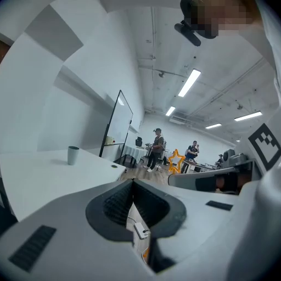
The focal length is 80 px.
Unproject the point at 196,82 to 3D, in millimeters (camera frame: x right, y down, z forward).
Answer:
(1860, -1837, 2119)

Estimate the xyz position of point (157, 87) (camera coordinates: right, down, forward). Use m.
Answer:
(0.738, -2.127, 3.008)

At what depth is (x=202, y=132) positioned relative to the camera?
5228mm

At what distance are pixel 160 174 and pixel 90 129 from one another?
2.928 meters

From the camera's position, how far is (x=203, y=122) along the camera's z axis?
498.6cm

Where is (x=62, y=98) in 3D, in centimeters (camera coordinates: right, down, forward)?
(-74.7, -42.0, 55.0)

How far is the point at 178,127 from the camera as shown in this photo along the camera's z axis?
17.489 feet

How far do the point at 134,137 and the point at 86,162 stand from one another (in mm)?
4003

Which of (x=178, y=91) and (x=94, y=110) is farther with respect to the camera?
(x=178, y=91)

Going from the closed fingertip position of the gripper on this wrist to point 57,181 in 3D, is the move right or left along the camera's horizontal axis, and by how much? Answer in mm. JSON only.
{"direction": "left", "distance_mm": 374}

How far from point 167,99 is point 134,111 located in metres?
1.992

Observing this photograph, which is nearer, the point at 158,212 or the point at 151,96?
the point at 158,212

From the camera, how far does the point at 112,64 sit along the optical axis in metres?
0.899

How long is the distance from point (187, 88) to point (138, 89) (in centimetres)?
155.2

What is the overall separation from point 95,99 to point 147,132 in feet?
14.363

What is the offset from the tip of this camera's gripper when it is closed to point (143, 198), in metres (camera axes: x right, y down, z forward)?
(0.011, 0.015, -0.024)

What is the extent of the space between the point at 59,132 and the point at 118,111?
88.9cm

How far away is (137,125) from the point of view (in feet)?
13.674

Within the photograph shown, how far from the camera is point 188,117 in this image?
5027mm

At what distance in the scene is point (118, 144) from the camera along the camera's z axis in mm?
2661

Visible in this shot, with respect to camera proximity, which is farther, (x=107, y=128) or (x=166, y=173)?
(x=166, y=173)

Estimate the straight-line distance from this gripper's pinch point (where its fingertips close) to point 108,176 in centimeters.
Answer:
47.8

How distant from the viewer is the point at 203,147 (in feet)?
17.054

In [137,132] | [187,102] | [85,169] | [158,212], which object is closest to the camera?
[158,212]

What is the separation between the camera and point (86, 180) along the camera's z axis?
1.218 feet

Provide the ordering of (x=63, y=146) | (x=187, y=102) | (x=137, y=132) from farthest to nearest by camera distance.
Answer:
1. (x=137, y=132)
2. (x=187, y=102)
3. (x=63, y=146)

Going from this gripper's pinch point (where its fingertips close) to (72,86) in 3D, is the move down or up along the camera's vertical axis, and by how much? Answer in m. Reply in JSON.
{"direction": "up", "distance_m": 0.624}
